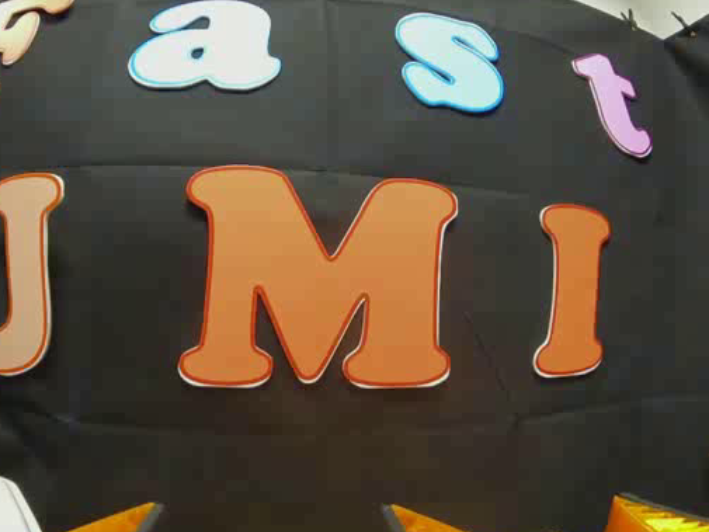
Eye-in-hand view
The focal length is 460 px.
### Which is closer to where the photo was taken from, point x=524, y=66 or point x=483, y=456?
point x=483, y=456

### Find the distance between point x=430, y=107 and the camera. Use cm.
65.0

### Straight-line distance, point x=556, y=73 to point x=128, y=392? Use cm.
93.0

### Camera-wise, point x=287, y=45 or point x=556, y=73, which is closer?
point x=287, y=45

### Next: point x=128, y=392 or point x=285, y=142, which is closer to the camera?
point x=128, y=392

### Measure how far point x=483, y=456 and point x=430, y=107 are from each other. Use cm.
59.8

